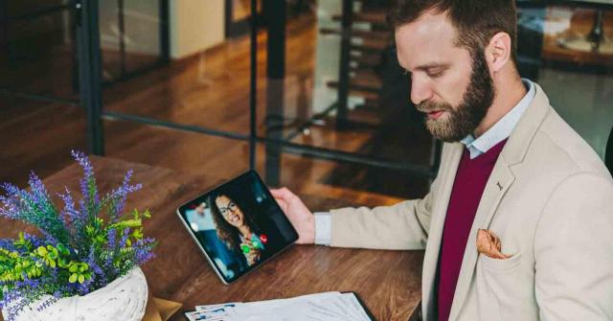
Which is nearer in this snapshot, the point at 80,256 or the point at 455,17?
the point at 80,256

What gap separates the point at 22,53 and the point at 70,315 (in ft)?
10.5

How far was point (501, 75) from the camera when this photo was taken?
1828 mm

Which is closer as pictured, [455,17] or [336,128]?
[455,17]

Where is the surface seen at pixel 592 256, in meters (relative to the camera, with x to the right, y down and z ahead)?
(0.54, 0.18, 1.57)

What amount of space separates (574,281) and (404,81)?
2.21 metres

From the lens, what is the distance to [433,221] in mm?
1976

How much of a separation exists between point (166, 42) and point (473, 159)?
2.60 meters

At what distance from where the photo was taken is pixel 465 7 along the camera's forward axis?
1780 millimetres

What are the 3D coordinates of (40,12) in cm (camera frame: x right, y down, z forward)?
(-135, -75, 426)

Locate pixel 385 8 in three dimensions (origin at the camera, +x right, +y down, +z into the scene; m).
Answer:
(0.34, -0.65, 3.58)

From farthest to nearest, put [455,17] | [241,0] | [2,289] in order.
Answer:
[241,0] → [455,17] → [2,289]

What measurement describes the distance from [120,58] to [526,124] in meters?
2.88

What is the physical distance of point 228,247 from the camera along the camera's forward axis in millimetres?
1939

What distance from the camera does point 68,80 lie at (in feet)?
14.0

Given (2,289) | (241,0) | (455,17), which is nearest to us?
(2,289)

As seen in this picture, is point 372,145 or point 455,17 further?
point 372,145

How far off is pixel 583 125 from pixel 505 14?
174 centimetres

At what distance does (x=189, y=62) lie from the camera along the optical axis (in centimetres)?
422

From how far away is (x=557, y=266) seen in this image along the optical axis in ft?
5.19

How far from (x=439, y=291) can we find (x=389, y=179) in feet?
6.58

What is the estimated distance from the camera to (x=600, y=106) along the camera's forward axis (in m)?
3.37

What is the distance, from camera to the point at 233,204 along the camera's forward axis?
79.8 inches
